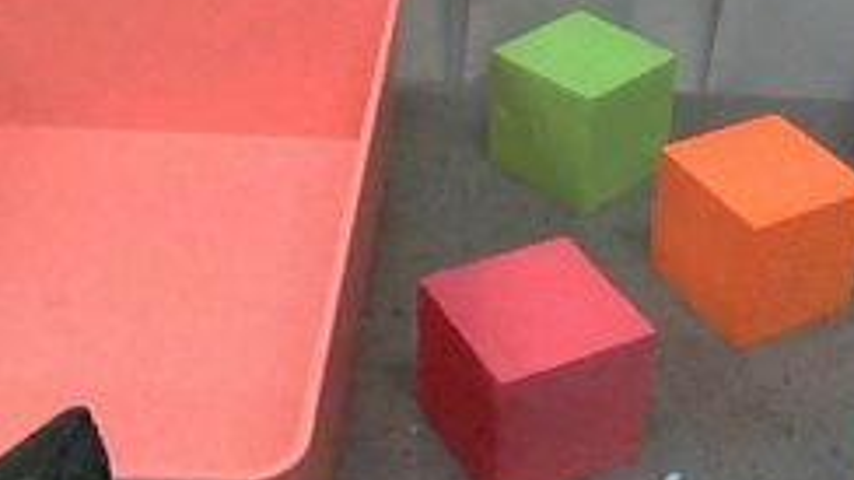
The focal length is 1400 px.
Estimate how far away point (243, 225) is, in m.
0.613
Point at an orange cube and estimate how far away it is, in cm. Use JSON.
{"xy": [761, 215], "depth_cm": 53.7}
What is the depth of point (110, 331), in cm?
54.9
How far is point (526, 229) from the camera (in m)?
0.634
